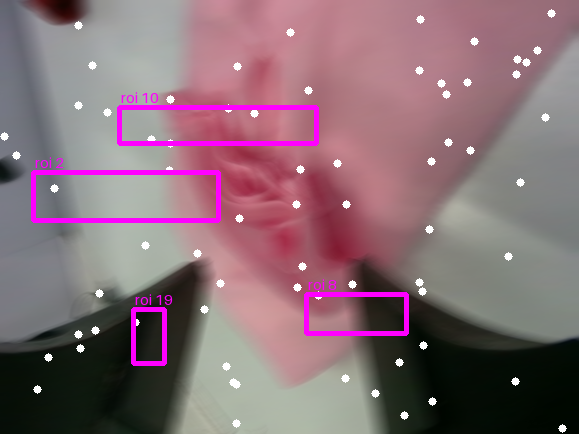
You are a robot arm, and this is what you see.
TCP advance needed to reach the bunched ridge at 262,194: 74 mm
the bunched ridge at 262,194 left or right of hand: left
